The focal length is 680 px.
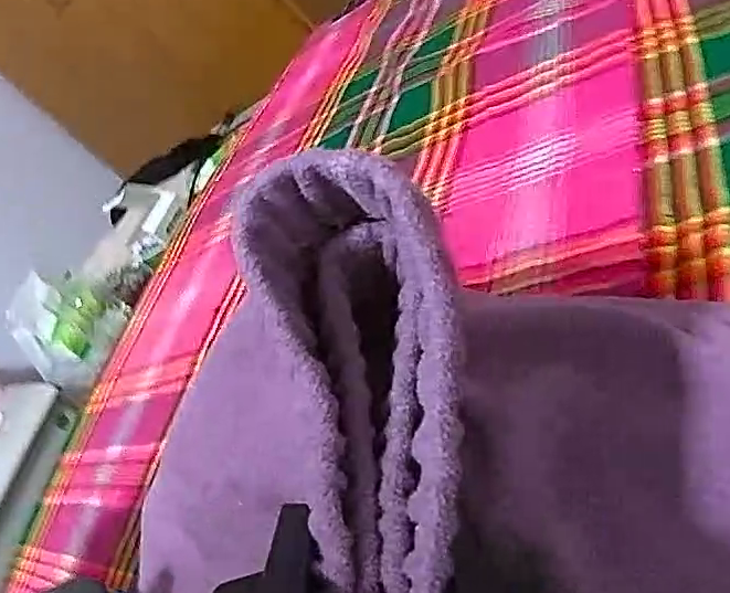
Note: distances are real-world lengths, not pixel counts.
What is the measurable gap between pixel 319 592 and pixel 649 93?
24.5 centimetres

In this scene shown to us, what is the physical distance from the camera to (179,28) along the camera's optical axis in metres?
1.17

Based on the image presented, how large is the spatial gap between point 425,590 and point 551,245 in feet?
0.57

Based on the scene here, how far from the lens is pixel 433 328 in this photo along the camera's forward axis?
0.345ft

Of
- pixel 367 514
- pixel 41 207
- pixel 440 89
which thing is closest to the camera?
pixel 367 514

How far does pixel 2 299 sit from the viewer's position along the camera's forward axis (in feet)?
4.70

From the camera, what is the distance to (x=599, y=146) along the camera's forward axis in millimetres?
260

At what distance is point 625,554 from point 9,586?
0.43 m

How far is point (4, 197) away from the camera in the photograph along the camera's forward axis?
1470 mm

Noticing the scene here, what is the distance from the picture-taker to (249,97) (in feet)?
4.21

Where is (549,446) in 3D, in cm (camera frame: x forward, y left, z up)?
(14.1, -4.0, -3.2)

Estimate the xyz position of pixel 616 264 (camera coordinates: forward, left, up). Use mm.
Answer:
(214, -83, 11)

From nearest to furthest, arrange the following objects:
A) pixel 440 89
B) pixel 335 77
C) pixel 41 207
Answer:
pixel 440 89
pixel 335 77
pixel 41 207

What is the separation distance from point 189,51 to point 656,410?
1.26m

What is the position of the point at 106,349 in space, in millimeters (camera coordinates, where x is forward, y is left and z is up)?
(946, 380, -74)

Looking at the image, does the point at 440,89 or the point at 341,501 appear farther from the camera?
the point at 440,89

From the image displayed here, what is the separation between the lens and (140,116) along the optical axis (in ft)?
4.71

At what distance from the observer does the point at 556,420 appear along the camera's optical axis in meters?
0.14

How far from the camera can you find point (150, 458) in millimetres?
355

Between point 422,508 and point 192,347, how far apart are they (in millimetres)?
332

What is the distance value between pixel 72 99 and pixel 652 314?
5.252 feet

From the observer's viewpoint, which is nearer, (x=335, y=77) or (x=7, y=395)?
(x=335, y=77)

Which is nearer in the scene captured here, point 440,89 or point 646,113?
point 646,113
